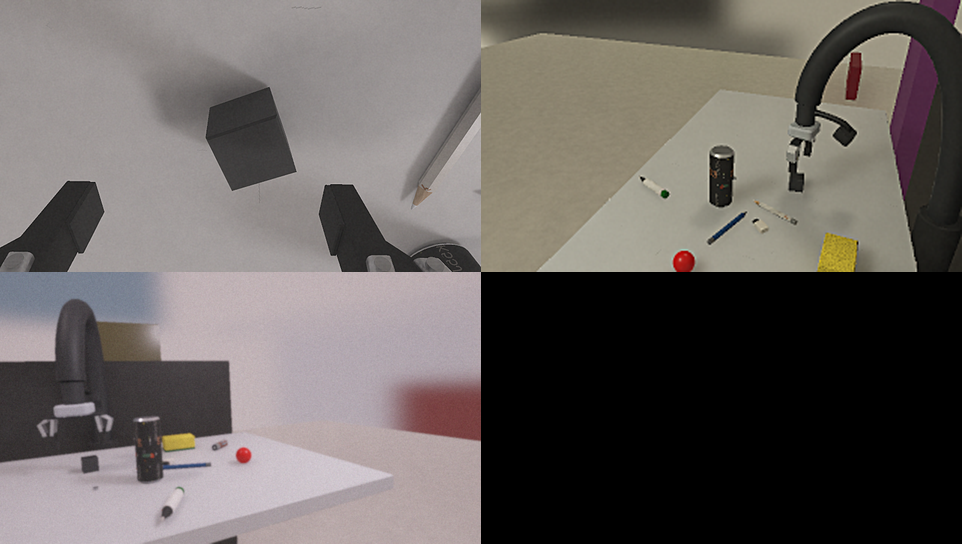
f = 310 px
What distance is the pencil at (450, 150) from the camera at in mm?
178 millimeters
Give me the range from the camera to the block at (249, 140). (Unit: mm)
141 millimeters
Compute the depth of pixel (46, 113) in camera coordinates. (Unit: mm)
170 millimeters
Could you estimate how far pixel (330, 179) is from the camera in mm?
198 millimeters
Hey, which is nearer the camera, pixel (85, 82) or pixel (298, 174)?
pixel (85, 82)
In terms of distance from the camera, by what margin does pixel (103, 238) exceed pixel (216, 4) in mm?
79 millimeters
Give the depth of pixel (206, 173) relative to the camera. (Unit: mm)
194 millimeters
